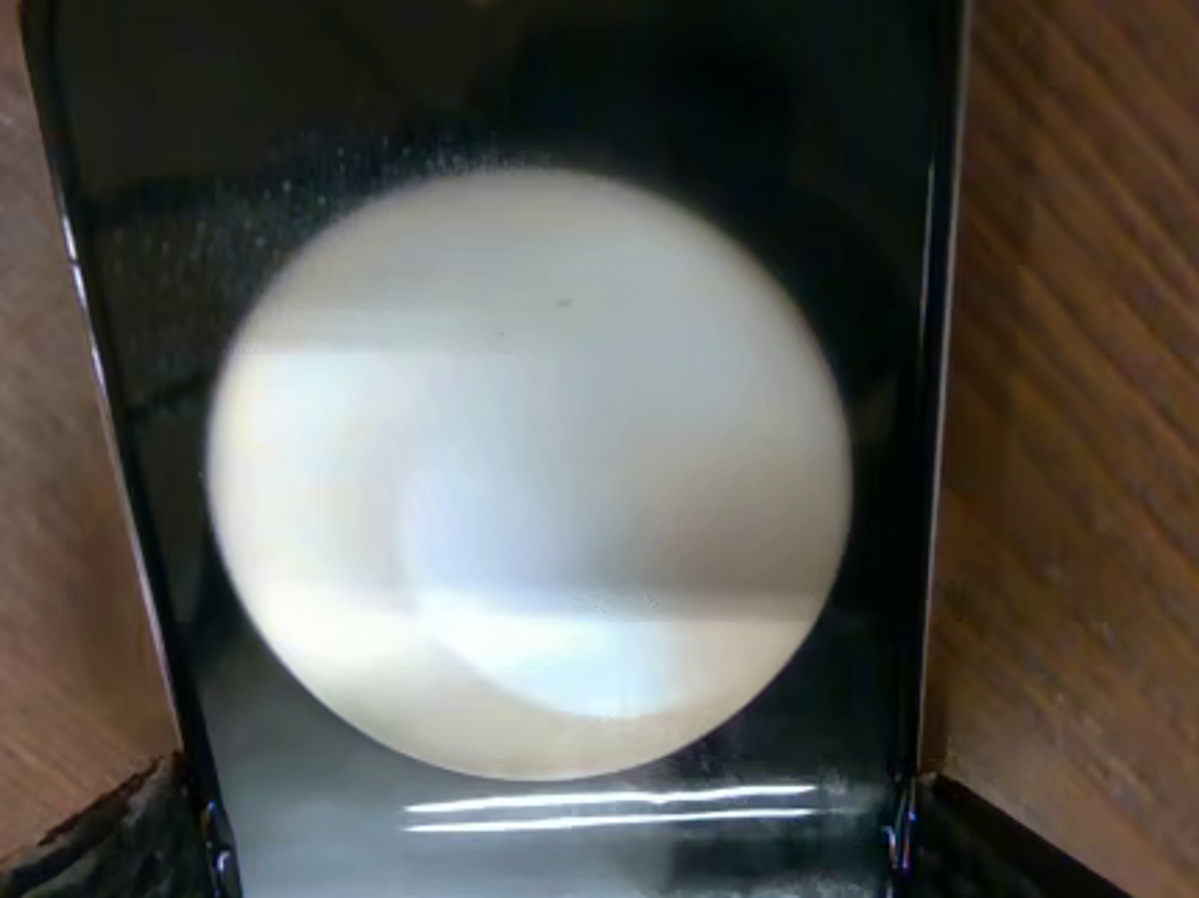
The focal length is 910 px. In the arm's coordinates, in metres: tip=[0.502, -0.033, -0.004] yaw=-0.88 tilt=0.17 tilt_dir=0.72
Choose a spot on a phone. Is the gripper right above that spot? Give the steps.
Phone: pixel (687, 874)
Going straight down, the gripper lands at: (564, 820)
Error right in the picture ≈ 0.013 m
Error up in the picture ≈ -0.006 m
Picture right, in the arm's axes = (cos(yaw), sin(yaw)) = (cos(-0.88), sin(-0.88)) = (0.637, -0.771)
Picture up, in the arm's axes = (-sin(yaw), cos(yaw)) = (0.771, 0.637)
Move = error right × picture right + error up × picture up = 0.013 × (0.637, -0.771) + (-0.006) × (0.771, 0.637) = (0.004, -0.014) m
Target = tip + move = (0.502, -0.033) + (0.004, -0.014) = (0.506, -0.047) m
Distance to move = √(0.004² + (-0.014)²) = 0.015 m
Lined up (within 0.02 m)? 0.015 < 0.02, so yes
